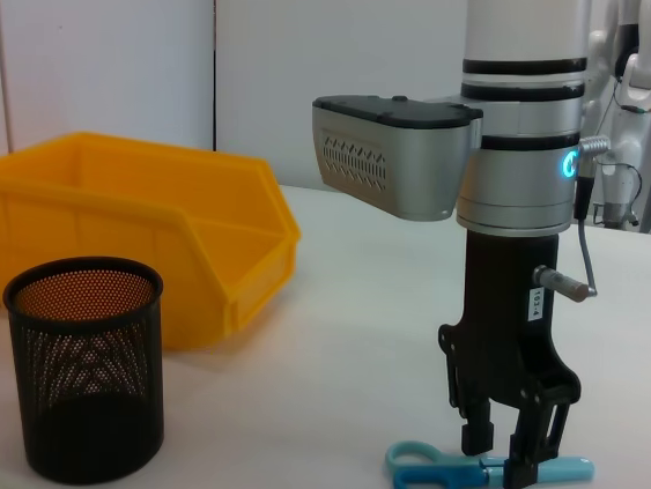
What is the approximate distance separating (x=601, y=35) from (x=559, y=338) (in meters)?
1.908

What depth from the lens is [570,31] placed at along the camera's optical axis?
0.303m

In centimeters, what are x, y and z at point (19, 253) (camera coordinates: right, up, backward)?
(-23.1, -0.7, -53.1)

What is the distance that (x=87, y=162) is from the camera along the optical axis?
0.629 metres

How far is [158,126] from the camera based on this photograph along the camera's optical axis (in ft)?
2.630

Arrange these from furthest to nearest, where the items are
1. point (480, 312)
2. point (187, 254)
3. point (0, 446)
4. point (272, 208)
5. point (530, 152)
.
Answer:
point (272, 208)
point (187, 254)
point (0, 446)
point (480, 312)
point (530, 152)

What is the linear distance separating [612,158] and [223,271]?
1509mm

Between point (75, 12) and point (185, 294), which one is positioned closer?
point (185, 294)

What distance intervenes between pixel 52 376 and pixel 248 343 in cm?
19.6

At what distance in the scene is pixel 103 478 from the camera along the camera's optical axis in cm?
39.3

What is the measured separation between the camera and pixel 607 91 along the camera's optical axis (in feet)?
7.509

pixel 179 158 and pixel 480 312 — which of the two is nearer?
pixel 480 312

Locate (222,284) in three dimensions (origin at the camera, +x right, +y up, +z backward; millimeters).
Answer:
(-70, -27, -474)

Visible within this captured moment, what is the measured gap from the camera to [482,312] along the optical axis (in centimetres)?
35.8

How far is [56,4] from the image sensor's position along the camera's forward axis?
1.911 feet

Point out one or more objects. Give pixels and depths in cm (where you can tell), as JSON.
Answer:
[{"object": "black mesh pen holder", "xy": [88, 369]}, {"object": "yellow trash can", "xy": [125, 226], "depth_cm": 48.3}, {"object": "blue scissors", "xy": [430, 478], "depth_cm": 40.7}]

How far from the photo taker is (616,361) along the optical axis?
557 millimetres

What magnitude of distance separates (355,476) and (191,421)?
0.368ft
